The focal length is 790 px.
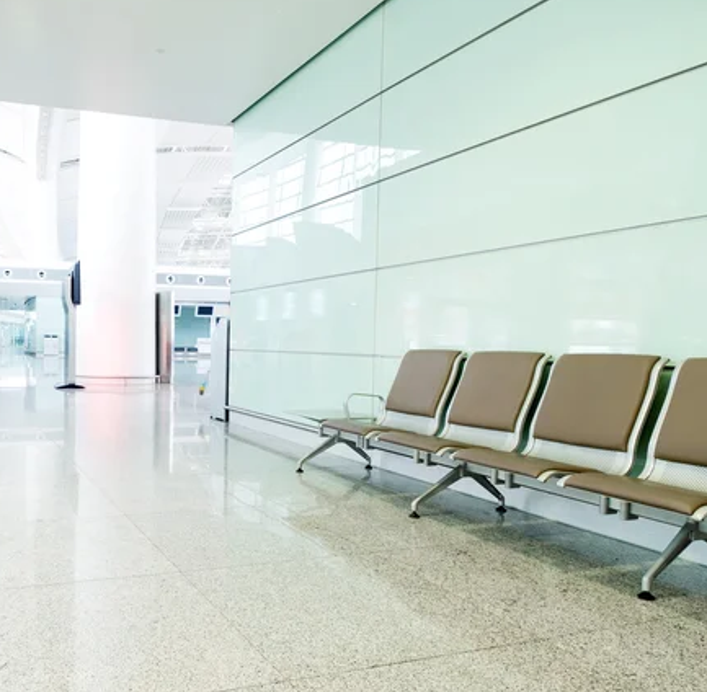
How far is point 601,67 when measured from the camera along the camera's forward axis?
4.10 metres

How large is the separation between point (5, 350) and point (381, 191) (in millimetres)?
58690

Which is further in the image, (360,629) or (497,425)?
(497,425)

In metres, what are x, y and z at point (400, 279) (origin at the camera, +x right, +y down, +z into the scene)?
(0.36, -0.50, 5.95)

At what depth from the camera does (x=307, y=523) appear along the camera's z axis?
4.12 m

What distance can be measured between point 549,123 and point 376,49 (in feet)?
8.24

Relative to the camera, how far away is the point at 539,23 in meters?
4.56

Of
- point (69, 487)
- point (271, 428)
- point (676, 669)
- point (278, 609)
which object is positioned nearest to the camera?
point (676, 669)

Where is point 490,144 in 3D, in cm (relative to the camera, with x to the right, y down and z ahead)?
(86, -127, 495)

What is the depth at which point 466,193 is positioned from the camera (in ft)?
17.0

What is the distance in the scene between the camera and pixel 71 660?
89.8 inches

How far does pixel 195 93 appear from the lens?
9005 millimetres

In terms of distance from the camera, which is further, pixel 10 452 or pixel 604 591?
pixel 10 452

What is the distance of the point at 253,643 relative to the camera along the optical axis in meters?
2.42

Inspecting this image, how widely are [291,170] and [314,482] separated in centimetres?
392

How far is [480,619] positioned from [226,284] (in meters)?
30.0

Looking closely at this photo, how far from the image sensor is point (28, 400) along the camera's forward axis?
12.1 m

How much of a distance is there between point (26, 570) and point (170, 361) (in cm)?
1772

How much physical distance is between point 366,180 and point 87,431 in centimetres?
394

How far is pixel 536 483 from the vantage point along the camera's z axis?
12.2 feet

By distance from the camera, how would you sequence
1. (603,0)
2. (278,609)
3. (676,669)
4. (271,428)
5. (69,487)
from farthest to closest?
(271,428)
(69,487)
(603,0)
(278,609)
(676,669)

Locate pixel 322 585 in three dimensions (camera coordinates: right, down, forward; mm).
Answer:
(-117, 913, 3028)

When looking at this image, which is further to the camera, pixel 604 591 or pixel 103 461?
pixel 103 461
